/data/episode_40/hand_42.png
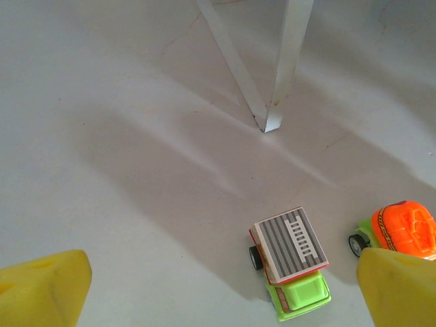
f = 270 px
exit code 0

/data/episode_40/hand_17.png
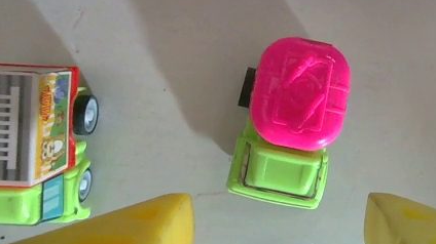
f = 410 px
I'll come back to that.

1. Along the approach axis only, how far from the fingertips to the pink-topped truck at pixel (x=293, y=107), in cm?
~1.8 centimeters
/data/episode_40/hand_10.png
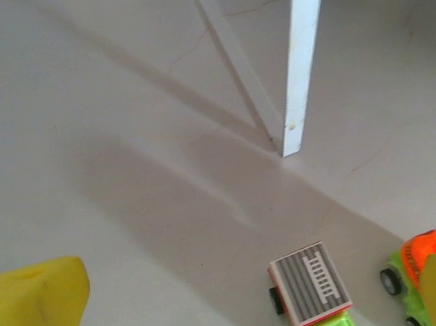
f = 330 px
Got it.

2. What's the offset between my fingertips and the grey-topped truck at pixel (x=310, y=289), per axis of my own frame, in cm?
Right by 2.5 centimeters, down by 4.3 centimeters, forward by 3.2 centimeters
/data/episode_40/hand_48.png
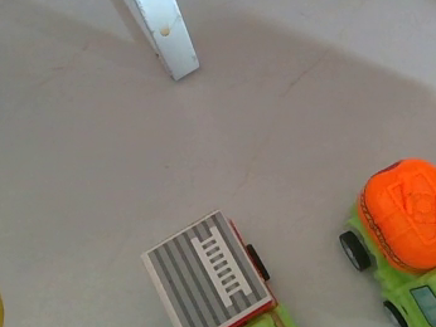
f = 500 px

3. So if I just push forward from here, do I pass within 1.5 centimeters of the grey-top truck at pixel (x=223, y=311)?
Nope
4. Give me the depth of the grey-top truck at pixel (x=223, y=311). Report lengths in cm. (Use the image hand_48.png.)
~12.8 centimeters
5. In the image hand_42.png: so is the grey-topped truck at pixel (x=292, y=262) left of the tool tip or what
Nope
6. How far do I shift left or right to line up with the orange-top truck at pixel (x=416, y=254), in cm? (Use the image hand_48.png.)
Right by 4.6 centimeters
